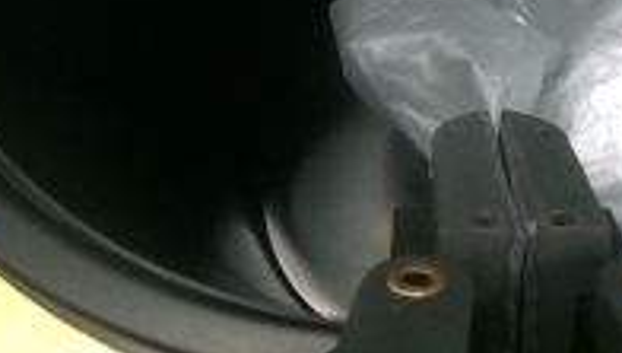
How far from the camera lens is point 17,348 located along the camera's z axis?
39.4 cm

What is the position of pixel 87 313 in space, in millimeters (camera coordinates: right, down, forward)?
(-32, 20, 111)

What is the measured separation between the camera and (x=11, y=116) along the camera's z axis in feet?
0.503

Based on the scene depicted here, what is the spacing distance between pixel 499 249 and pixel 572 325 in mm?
12

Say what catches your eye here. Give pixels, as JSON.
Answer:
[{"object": "bin", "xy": [119, 46]}]

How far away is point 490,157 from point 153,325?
0.162 feet

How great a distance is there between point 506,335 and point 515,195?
17 mm

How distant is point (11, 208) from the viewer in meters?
0.124

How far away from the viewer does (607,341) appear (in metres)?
0.065

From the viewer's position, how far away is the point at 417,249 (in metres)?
0.087

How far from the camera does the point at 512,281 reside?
79 mm

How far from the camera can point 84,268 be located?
0.113 m

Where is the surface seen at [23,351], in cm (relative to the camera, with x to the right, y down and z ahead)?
(-14.6, 8.9, 39.3)

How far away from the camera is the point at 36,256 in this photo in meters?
0.119
